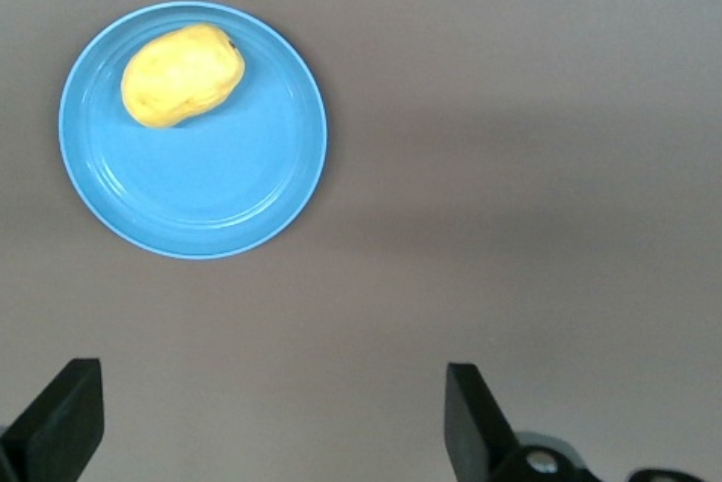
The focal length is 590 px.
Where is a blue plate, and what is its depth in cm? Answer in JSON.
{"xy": [204, 188], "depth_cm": 46.6}
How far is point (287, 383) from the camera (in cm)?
52.2
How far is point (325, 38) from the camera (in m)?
0.45
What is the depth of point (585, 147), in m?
0.48
